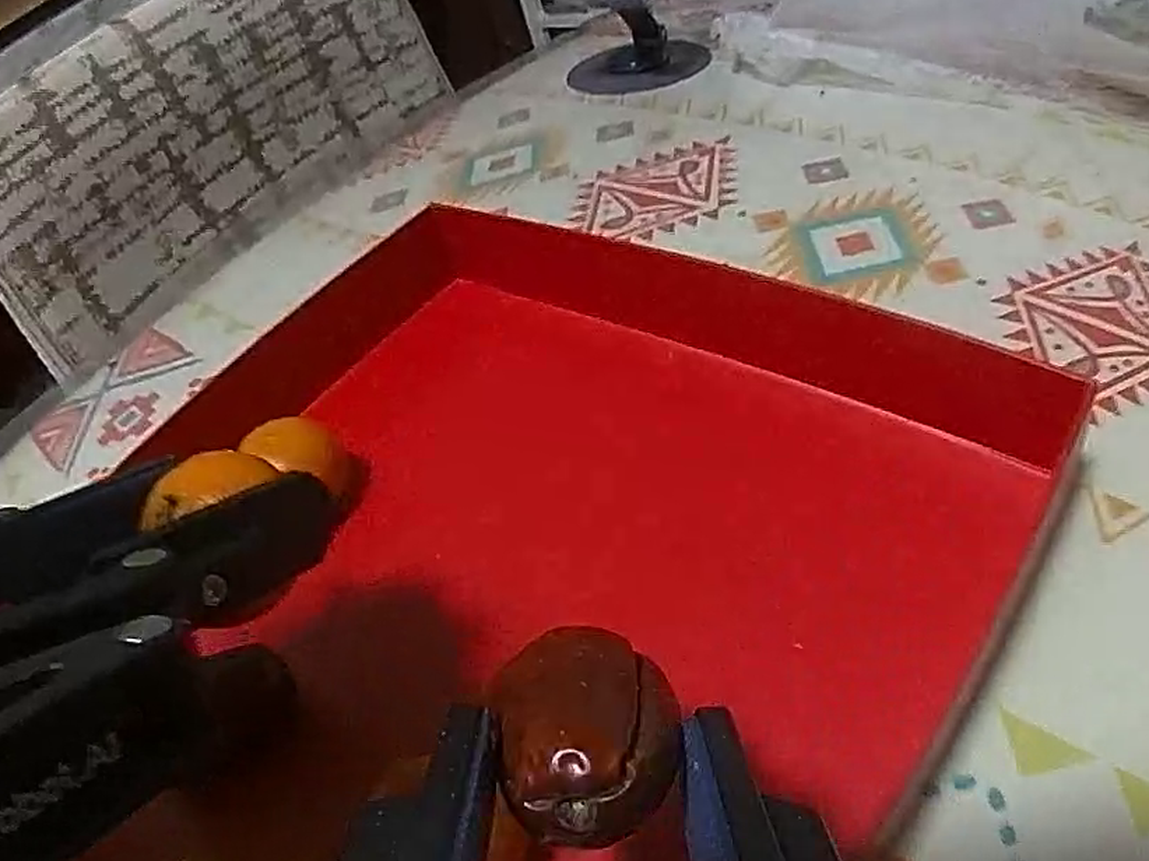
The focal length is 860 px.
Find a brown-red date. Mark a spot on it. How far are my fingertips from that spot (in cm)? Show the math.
Where the fingertips would meet: at (585, 742), depth ≈ 12.9 cm
Brown-red date: at (583, 735), depth ≈ 10.9 cm
Forward = object depth - fingertip depth = 10.9 - 12.9 = -2.0 cm
Right of the fingertips ≈ 0.0 cm
Down from the fingertips ≈ -0.7 cm
Total distance = √(forward² + right² + down²) = √((-2.0)² + 0.0² + (-0.7)²) = 2.1 cm
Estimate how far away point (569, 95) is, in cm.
43.1
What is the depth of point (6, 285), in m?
0.48
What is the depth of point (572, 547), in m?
0.22
